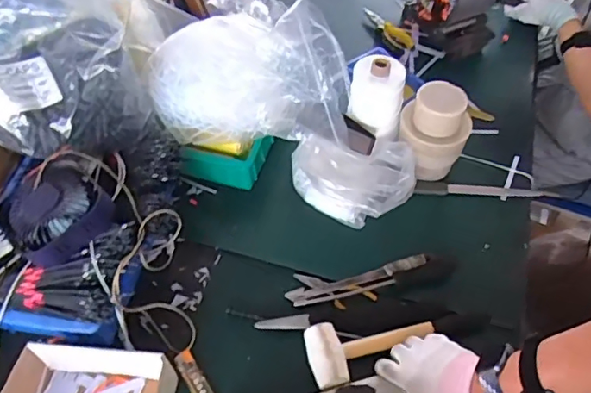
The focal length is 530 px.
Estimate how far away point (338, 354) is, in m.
0.682
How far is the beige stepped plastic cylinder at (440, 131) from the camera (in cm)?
85.8
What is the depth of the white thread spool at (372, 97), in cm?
85.4
